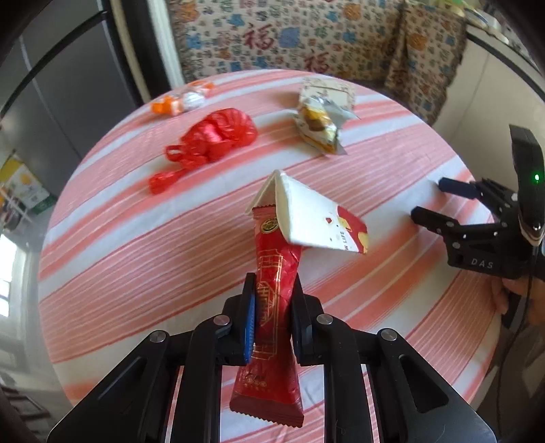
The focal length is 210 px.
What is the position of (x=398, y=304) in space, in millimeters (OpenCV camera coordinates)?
(94, 58, 124)

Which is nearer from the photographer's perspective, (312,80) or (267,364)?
(267,364)

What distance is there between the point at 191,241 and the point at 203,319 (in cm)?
6.0

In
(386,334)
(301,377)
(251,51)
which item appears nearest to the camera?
(386,334)

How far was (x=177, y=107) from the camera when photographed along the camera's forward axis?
9.20 inches

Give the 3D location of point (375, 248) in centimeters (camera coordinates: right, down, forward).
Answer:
(8.2, 1.9, 14.7)

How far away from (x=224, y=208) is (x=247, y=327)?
0.111 metres

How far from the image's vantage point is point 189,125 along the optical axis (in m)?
0.235

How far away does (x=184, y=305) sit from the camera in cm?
12.9

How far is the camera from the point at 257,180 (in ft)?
0.596

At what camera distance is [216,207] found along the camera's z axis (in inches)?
6.62

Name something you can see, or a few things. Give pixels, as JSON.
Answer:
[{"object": "red-and-yellow printed band", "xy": [354, 228]}]

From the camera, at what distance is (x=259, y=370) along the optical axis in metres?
0.074

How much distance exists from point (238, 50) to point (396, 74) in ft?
2.196

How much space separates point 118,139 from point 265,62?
0.623 metres

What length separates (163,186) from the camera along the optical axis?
17.4cm

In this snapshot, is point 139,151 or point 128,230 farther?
point 139,151

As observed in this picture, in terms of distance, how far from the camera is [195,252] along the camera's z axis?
0.149 m
